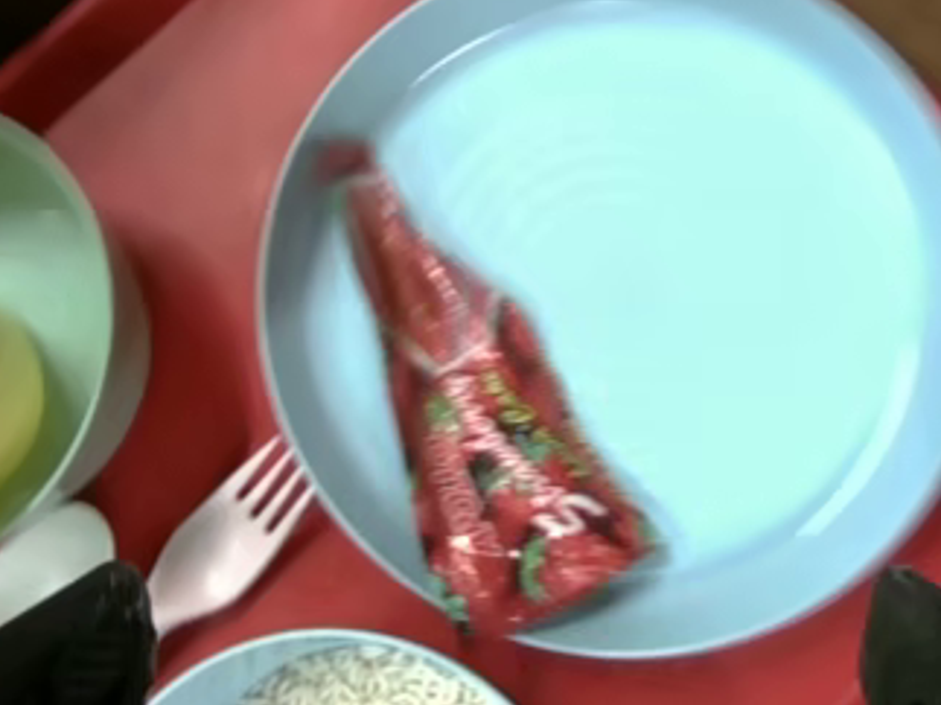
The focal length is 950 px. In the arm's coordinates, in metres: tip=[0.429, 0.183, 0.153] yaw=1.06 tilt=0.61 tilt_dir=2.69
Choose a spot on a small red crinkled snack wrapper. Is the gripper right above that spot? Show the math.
Small red crinkled snack wrapper: pixel (531, 531)
Going straight down, the gripper lands at: (534, 511)
Offset right in the picture ≈ -0.001 m
Offset up in the picture ≈ -0.005 m
Picture right, in the arm's axes = (cos(yaw), sin(yaw)) = (cos(1.06), sin(1.06)) = (0.489, 0.872)
Picture up, in the arm's axes = (-sin(yaw), cos(yaw)) = (-0.872, 0.489)
Move = offset right * picture right + offset up * picture up = -0.001 * (0.489, 0.872) + (-0.005) * (-0.872, 0.489) = (0.004, -0.003) m
Target = tip + move = (0.429, 0.183) + (0.004, -0.003) = (0.433, 0.180) m
Length of the move = sqrt(0.004^2 + (-0.003)^2) = 0.005 m
Lined up (within 0.02 m)? 0.005 < 0.02, so yes
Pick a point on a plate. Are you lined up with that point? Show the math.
Plate: pixel (662, 138)
Going straight down, the gripper lands at: (534, 511)
Offset right in the picture ≈ 0.036 m
Offset up in the picture ≈ 0.100 m
Picture right, in the arm's axes = (cos(yaw), sin(yaw)) = (cos(1.06), sin(1.06)) = (0.489, 0.872)
Picture up, in the arm's axes = (-sin(yaw), cos(yaw)) = (-0.872, 0.489)
Move = offset right * picture right + offset up * picture up = 0.036 * (0.489, 0.872) + 0.100 * (-0.872, 0.489) = (-0.070, 0.080) m
Target = tip + move = (0.429, 0.183) + (-0.070, 0.080) = (0.359, 0.263) m
Length of the move = sqrt((-0.070)^2 + 0.080^2) = 0.106 m
Lined up (within 0.02 m)? 0.106 >= 0.02, so no
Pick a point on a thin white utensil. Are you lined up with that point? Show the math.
Thin white utensil: pixel (228, 540)
Going straight down, the gripper lands at: (534, 511)
Offset right in the picture ≈ -0.083 m
Offset up in the picture ≈ -0.010 m
Picture right, in the arm's axes = (cos(yaw), sin(yaw)) = (cos(1.06), sin(1.06)) = (0.489, 0.872)
Picture up, in the arm's axes = (-sin(yaw), cos(yaw)) = (-0.872, 0.489)
Move = offset right * picture right + offset up * picture up = -0.083 * (0.489, 0.872) + (-0.010) * (-0.872, 0.489) = (-0.032, -0.077) m
Target = tip + move = (0.429, 0.183) + (-0.032, -0.077) = (0.397, 0.106) m
Length of the move = sqrt((-0.032)^2 + (-0.077)^2) = 0.083 m
Lined up (within 0.02 m)? 0.083 >= 0.02, so no
